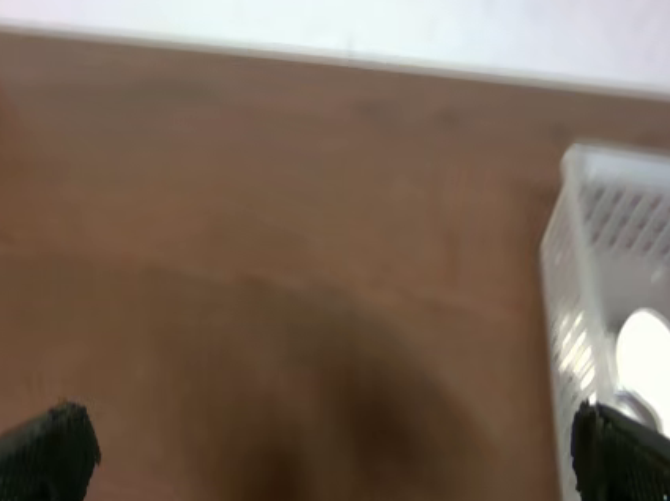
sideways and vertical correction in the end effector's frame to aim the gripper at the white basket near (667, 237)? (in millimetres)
right by 258 millimeters and down by 87 millimeters
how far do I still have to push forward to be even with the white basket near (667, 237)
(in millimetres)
roughly 280 millimeters
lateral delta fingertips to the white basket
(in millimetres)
right by 258 millimeters
